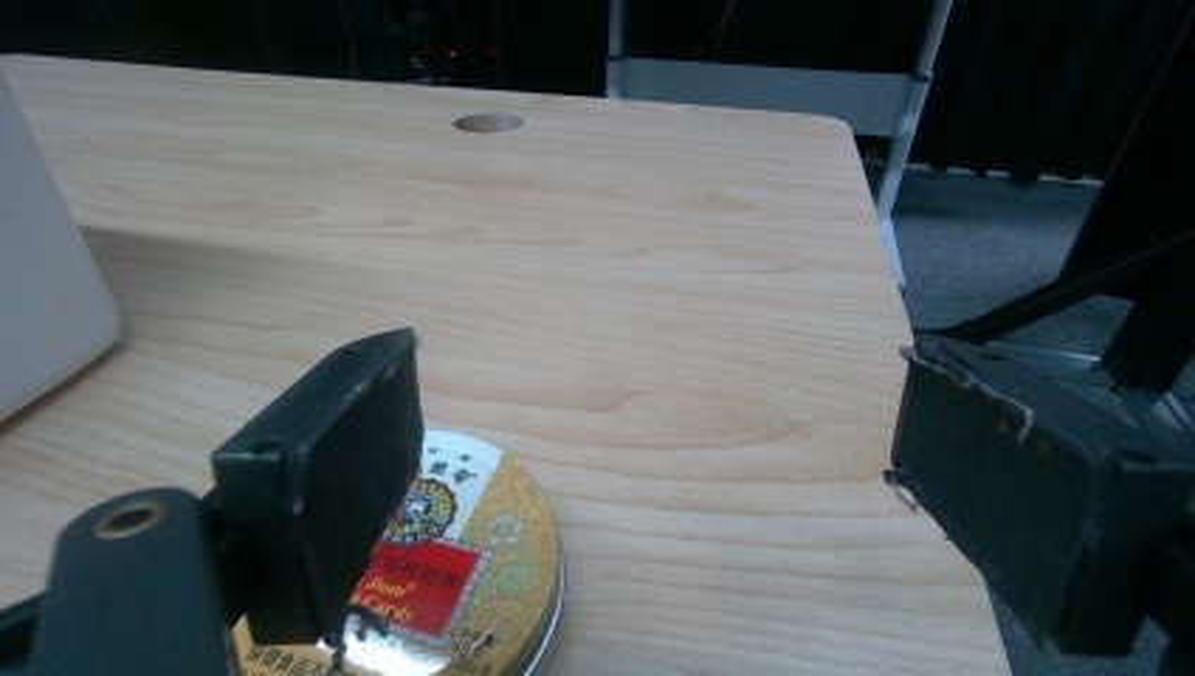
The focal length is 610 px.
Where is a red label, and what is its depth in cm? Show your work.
Position in the image: (412, 584)
Edges: (399, 626), (427, 544)
Size in pixels = sqrt((427 - 399)^2 + (626 - 544)^2) = 87 px
Actual size: about 1.6 cm
Distance = focal length * actual size / size in pixels = 610 * 1.6 / 87 = 11.2 cm
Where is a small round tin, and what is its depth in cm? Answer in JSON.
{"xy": [455, 604], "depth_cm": 11.2}
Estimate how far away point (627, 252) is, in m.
0.27
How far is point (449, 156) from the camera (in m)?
0.37
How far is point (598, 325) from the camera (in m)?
0.23
